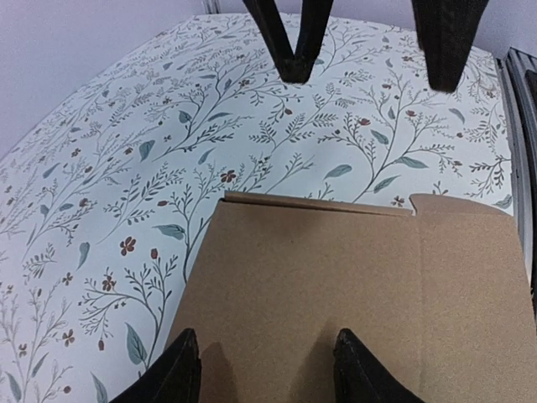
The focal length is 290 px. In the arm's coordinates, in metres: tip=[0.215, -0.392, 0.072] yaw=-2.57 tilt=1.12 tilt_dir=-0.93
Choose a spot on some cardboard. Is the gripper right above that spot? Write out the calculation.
Cardboard: at (428, 285)
Going straight down, the gripper lands at: (269, 347)
Error right in the picture ~ 0.065 m
Error up in the picture ~ 0.019 m
Picture right, in the arm's axes = (cos(yaw), sin(yaw)) = (cos(-2.57), sin(-2.57)) = (-0.841, -0.541)
Picture up, in the arm's axes = (-sin(yaw), cos(yaw)) = (0.541, -0.841)
Move = error right * picture right + error up * picture up = 0.065 * (-0.841, -0.541) + 0.019 * (0.541, -0.841) = (-0.044, -0.051) m
New position = tip + move = (0.215, -0.392) + (-0.044, -0.051) = (0.171, -0.443) m
Length of the move = sqrt((-0.044)**2 + (-0.051)**2) = 0.067 m
Lined up (within 0.02 m)? 0.067 >= 0.02, so no
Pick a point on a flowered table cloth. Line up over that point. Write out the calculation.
Flowered table cloth: at (114, 184)
Going straight down, the gripper lands at: (269, 347)
Error right in the picture ~ -0.169 m
Error up in the picture ~ 0.160 m
Picture right, in the arm's axes = (cos(yaw), sin(yaw)) = (cos(-2.57), sin(-2.57)) = (-0.841, -0.541)
Picture up, in the arm's axes = (-sin(yaw), cos(yaw)) = (0.541, -0.841)
Move = error right * picture right + error up * picture up = -0.169 * (-0.841, -0.541) + 0.160 * (0.541, -0.841) = (0.229, -0.043) m
New position = tip + move = (0.215, -0.392) + (0.229, -0.043) = (0.444, -0.435) m
Length of the move = sqrt(0.229**2 + (-0.043)**2) = 0.233 m
Lined up before the move (within 0.02 m)? 0.233 >= 0.02, so no
